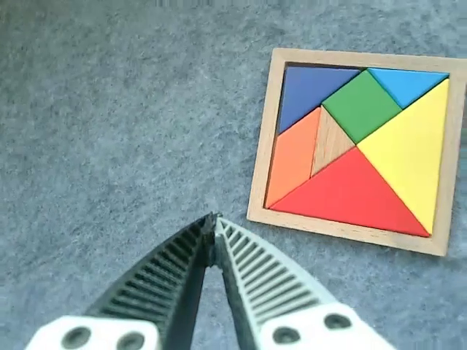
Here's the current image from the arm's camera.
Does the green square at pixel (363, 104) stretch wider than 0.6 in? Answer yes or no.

Yes

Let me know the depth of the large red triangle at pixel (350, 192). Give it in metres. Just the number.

0.205

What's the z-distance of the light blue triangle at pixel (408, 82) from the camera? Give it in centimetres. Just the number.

20.6

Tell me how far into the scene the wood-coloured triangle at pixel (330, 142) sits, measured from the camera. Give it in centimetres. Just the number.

21.3

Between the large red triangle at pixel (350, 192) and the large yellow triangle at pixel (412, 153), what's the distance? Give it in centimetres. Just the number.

4.3

